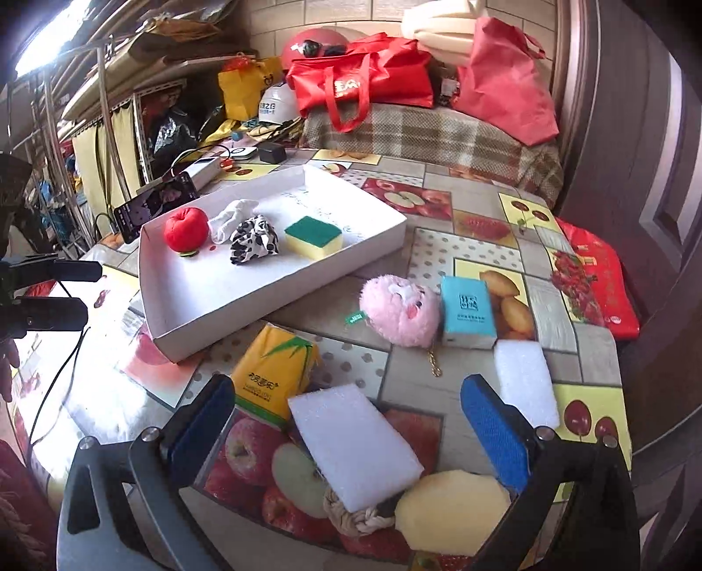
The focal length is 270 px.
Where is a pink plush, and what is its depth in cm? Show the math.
Position in the image: (403, 312)
Edges: (360, 296), (438, 326)
Apparent span = √((438 − 360)² + (326 − 296)²) = 84 px
True span ≈ 7.1 cm
Distance = focal length × true span / apparent span = 270 × 7.1 / 84 = 22.8 cm
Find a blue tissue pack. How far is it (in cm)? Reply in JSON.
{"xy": [469, 322], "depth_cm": 22.3}
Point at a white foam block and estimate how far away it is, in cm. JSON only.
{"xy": [367, 462], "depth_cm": 13.7}
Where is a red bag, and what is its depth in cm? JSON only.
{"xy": [503, 92], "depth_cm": 41.6}
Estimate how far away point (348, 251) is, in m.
0.27
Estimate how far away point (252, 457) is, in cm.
16.7
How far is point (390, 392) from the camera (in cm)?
20.7
